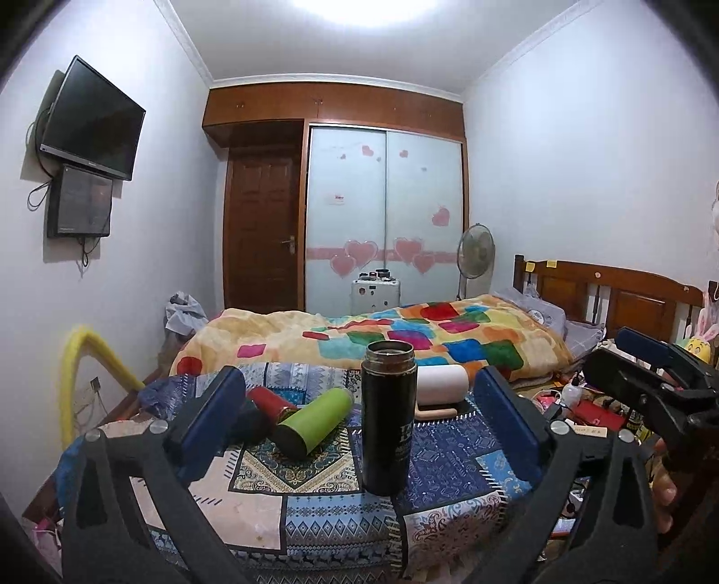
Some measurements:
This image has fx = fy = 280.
* **nearer to lens (pixel <141, 419> / pixel <548, 102>):** pixel <141, 419>
* **pixel <451, 217> camera range:** 8.0 feet
* **farther from camera (pixel <332, 179> vs pixel <339, 397>):** pixel <332, 179>
* **spatial distance pixel <332, 179> to pixel <339, 397>:** 7.0 feet
* **distance from camera to pixel <308, 263>:** 7.7 feet
* **pixel <501, 237> camera range:** 6.4 feet
* **direct distance pixel <451, 217>–pixel <548, 102>:** 4.7 feet
